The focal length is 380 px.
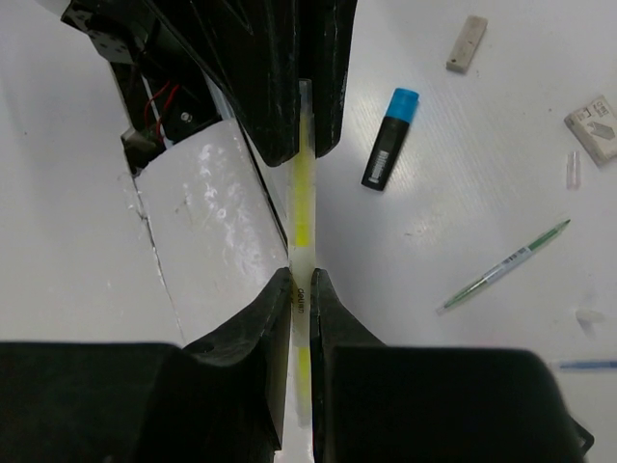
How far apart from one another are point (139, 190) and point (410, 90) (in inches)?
13.02

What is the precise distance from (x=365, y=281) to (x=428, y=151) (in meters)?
0.14

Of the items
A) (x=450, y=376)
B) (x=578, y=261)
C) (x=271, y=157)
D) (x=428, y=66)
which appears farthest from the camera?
(x=428, y=66)

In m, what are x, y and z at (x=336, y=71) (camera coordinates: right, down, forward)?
(0.006, -0.046, 0.111)

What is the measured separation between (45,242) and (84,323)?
11.9 cm

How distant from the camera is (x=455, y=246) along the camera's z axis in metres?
0.36

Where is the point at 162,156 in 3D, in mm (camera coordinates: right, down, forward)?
(-181, -85, 443)

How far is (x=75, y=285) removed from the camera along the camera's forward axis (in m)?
0.46

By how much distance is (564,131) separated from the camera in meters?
0.35

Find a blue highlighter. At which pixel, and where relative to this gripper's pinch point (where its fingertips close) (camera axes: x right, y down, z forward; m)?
(390, 140), offset (0.080, -0.107, 0.228)

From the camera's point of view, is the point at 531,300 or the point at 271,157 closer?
the point at 271,157

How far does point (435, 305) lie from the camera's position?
36.1 centimetres

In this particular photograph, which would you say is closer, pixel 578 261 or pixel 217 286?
pixel 578 261

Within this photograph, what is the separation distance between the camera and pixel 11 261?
0.48m

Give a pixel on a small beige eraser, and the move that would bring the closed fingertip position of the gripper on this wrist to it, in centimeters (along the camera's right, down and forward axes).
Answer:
(467, 43), offset (15.6, -20.3, 22.4)

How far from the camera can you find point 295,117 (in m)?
0.11

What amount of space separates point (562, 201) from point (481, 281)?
10.5 cm

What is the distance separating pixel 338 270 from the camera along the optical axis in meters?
0.39

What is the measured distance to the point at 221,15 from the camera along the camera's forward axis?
0.11m

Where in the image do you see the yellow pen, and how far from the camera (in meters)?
[303, 207], 0.128 meters

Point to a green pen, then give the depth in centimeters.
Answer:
(505, 265), 35.1 centimeters
